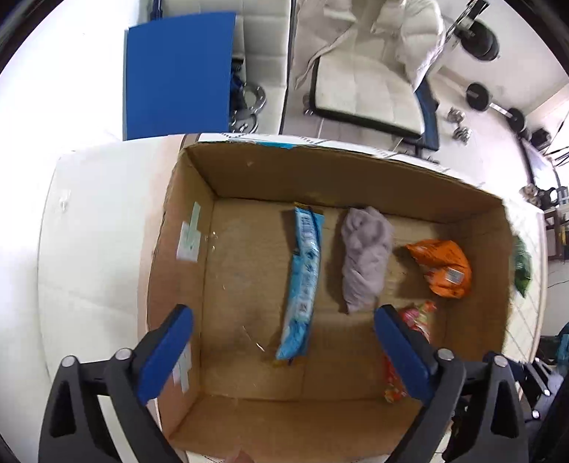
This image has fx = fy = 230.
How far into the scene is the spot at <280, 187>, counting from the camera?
220 millimeters.
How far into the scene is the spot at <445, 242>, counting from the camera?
219 millimeters.
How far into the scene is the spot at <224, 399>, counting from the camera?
205 millimeters.
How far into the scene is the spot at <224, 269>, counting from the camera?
241 millimeters.
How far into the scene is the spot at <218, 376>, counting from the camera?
217 millimeters.
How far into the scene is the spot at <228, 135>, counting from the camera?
162 millimeters.
